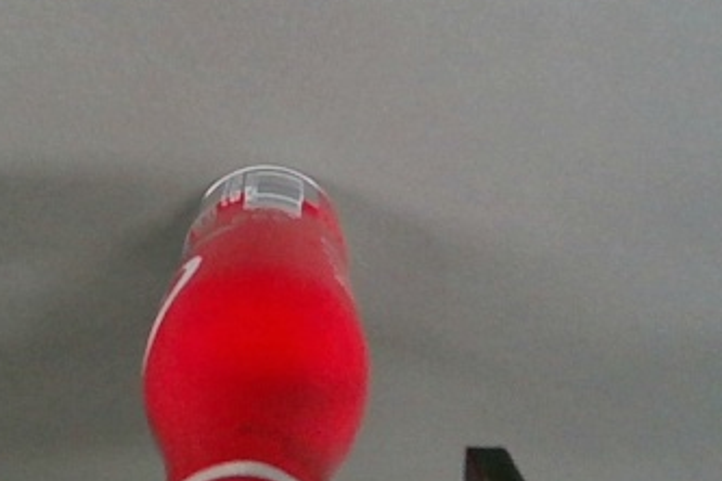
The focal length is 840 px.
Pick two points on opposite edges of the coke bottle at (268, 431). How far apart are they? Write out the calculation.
Real size ≈ 4.0 cm
Endpoints: (152, 431), (356, 431)
Size in pixels = 356 − 152 = 204 px
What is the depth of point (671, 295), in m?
0.30
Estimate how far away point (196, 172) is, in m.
0.29
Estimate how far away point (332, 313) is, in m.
0.17
